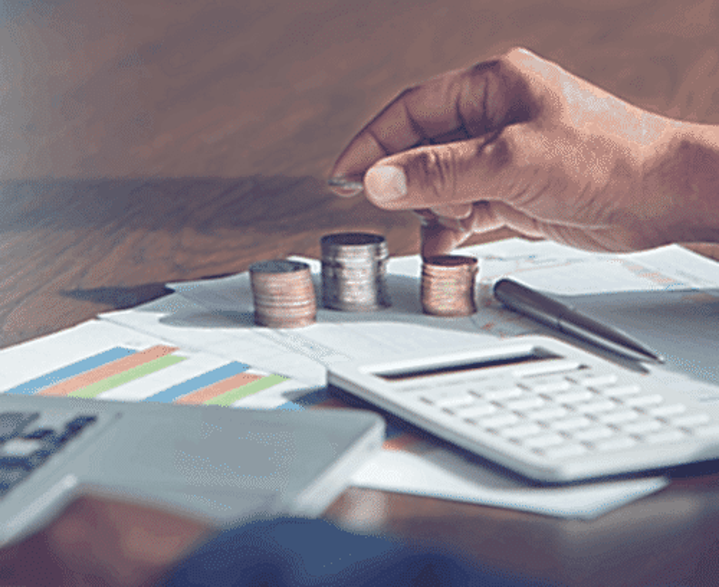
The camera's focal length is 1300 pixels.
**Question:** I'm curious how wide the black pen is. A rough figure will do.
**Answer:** 1 centimetre

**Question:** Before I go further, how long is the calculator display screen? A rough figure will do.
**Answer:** Somewhere around 6 centimetres.

